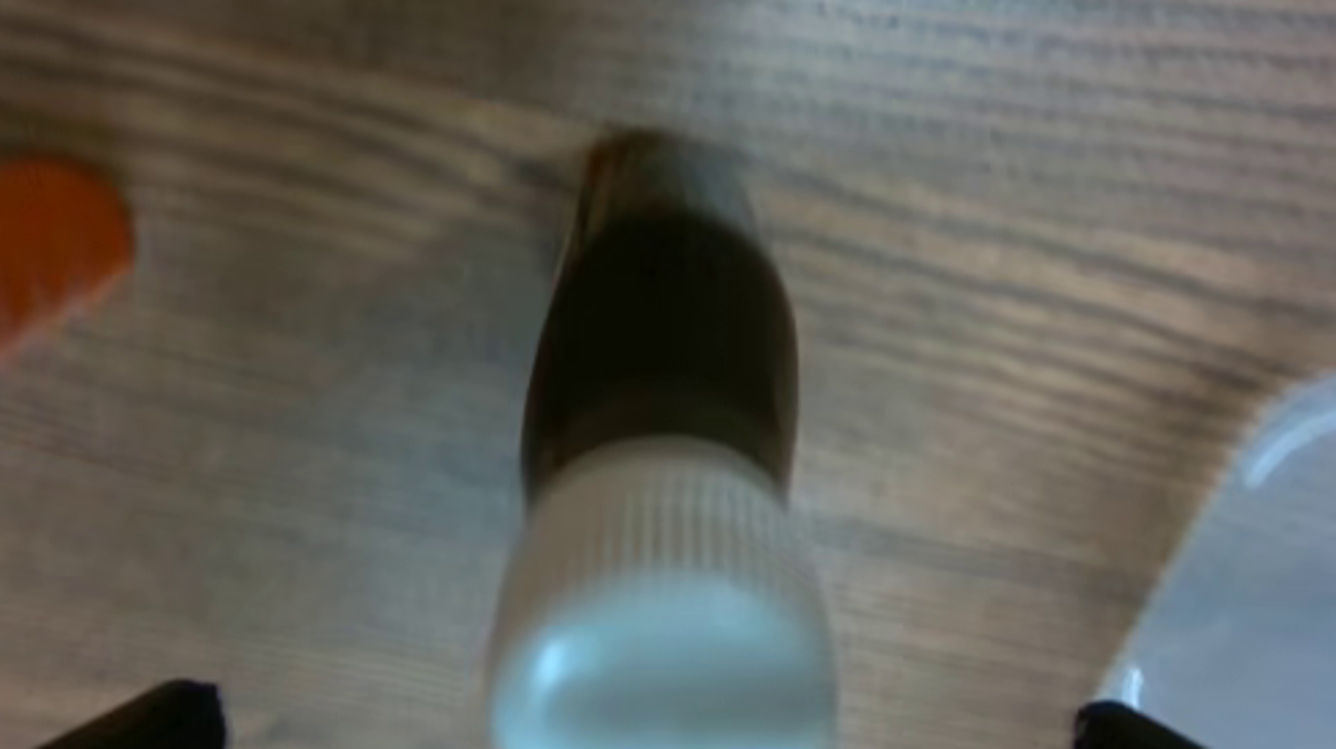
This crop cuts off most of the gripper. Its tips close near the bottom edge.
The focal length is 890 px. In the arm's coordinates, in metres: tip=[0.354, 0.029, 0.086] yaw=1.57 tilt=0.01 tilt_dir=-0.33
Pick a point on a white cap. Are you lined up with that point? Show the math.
White cap: pixel (659, 676)
Going straight down, the gripper lands at: (642, 374)
Error right in the image ≈ 0.002 m
Error up in the image ≈ 0.025 m (as if seen from straight overhead; perspective puts the point's pixel below the landing spot)
Image right, in the arm's axes = (cos(yaw), sin(yaw)) = (cos(1.57), sin(1.57)) = (0.001, 1.000)
Image up, in the arm's axes = (-sin(yaw), cos(yaw)) = (-1.000, 0.001)
Move = error right × image right + error up × image up = 0.002 × (0.001, 1.000) + 0.025 × (-1.000, 0.001) = (-0.025, 0.002) m
Target = tip + move = (0.354, 0.029) + (-0.025, 0.002) = (0.329, 0.031) m
Length of the move = √((-0.025)² + 0.002²) = 0.025 m
Lined up (within 0.02 m)? 0.025 ≥ 0.02, so no
